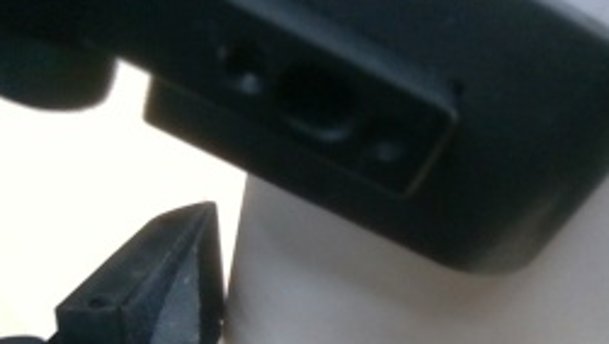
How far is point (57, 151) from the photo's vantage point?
35.6 centimetres

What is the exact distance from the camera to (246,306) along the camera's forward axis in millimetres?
79

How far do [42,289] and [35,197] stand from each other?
3.14 inches

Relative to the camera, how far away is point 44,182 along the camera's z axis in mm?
324

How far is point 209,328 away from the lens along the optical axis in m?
0.082

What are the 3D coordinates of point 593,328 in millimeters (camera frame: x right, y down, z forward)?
(38, 20, 64)

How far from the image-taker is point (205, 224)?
0.086 metres

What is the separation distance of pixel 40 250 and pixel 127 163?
88 millimetres

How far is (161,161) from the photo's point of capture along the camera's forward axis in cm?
35.2

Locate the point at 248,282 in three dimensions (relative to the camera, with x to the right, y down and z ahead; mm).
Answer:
(-8, 16, 78)

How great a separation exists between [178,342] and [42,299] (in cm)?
19.9

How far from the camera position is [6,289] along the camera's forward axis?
249 mm

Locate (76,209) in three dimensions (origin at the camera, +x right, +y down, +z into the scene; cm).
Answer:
(-12.3, 2.1, 30.2)

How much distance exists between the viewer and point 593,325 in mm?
64

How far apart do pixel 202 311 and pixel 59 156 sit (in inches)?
11.98

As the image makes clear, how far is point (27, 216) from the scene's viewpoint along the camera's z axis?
0.967 ft
